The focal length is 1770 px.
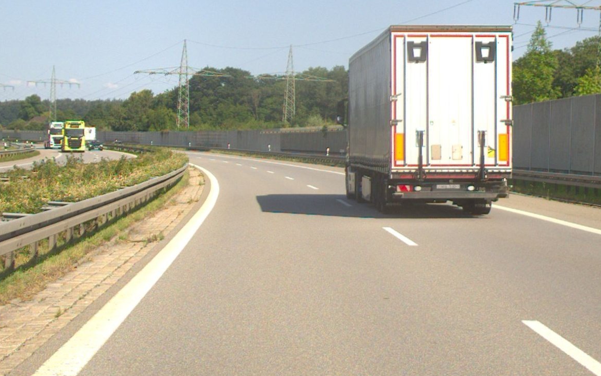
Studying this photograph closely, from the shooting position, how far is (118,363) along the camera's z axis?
41.1 feet

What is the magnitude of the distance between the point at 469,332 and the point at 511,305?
2.70 metres

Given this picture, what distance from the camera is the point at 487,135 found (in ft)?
117

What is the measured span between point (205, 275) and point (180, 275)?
30 cm

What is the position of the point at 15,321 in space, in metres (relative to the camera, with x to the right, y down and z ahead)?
(-2.52, 1.18, 15.74)

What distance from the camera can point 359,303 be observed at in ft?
57.3

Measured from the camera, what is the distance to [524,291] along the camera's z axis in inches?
746

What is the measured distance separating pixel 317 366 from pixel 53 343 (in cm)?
248

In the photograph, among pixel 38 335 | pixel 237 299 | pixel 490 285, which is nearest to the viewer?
pixel 38 335

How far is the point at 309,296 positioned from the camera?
59.9 ft

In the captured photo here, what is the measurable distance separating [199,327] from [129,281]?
5.42 meters

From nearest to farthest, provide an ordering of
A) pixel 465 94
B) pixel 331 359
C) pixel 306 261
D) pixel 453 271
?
pixel 331 359 → pixel 453 271 → pixel 306 261 → pixel 465 94

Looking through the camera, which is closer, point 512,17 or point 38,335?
point 38,335

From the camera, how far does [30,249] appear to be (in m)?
17.1

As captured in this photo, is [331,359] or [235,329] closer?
[331,359]

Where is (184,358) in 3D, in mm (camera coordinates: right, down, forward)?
(-844, 1230, 12949)

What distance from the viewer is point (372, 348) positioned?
44.4ft

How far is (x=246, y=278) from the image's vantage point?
66.9 feet

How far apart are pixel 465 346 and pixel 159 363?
2636 millimetres

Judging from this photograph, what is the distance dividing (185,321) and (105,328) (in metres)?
0.88

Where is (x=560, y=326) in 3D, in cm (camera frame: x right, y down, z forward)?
(224, 119, 1528)

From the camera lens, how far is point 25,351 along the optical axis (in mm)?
13505
